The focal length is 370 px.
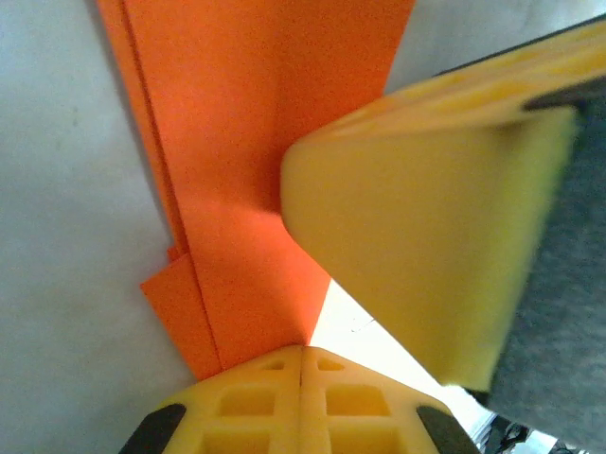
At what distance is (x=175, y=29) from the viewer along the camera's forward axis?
0.046 meters

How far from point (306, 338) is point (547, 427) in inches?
2.05

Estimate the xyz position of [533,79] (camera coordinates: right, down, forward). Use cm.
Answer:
(2.6, -1.7, 4.0)

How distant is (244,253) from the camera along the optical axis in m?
0.067

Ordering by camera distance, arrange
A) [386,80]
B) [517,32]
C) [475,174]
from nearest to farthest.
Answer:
[475,174] < [386,80] < [517,32]

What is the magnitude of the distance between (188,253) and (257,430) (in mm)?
30

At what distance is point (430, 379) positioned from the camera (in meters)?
0.161

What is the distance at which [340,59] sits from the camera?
6.2 cm

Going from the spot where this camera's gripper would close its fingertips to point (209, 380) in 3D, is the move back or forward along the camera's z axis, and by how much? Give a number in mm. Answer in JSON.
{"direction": "back", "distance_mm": 21}

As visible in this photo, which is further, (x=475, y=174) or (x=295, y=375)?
(x=295, y=375)

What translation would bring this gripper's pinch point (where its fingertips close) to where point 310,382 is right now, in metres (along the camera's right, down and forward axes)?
(0.002, -0.005, -0.022)

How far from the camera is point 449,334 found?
0.138 feet

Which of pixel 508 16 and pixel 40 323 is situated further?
pixel 508 16

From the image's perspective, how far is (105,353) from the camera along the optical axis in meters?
0.060

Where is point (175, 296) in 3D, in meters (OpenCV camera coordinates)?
(-0.020, 0.011, 0.063)

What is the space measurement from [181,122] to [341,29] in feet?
0.100

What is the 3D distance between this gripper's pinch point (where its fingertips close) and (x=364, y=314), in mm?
24

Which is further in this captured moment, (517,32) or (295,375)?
(517,32)

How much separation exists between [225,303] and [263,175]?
0.025m

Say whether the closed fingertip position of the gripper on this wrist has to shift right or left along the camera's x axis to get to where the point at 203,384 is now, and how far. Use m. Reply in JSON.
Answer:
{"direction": "left", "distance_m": 0.019}

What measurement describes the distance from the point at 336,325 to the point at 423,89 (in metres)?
0.062

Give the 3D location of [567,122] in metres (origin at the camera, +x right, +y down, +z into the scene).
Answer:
(0.022, -0.009, 0.030)

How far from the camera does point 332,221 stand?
0.053 m

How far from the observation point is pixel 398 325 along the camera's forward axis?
48 millimetres

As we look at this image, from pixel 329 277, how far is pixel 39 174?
0.190ft

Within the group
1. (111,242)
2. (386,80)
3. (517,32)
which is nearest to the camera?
(111,242)

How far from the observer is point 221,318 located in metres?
0.069
